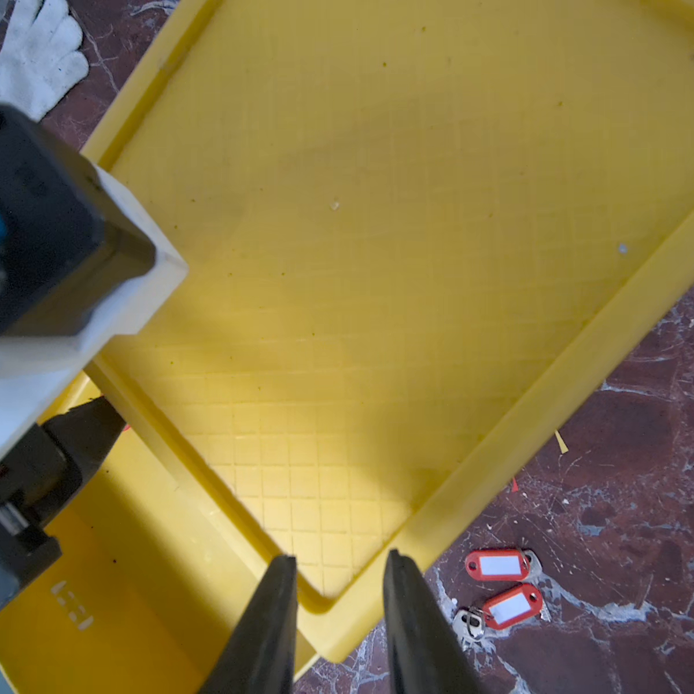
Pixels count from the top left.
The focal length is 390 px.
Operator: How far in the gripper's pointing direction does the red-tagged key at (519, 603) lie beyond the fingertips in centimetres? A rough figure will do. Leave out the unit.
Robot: 13
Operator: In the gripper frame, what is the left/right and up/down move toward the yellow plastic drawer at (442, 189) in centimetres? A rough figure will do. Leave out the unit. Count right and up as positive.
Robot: (3, 8)
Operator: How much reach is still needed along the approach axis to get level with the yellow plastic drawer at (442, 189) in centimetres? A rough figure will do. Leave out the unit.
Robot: 7
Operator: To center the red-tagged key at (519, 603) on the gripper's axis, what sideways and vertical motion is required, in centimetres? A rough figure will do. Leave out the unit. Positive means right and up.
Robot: (14, -22)
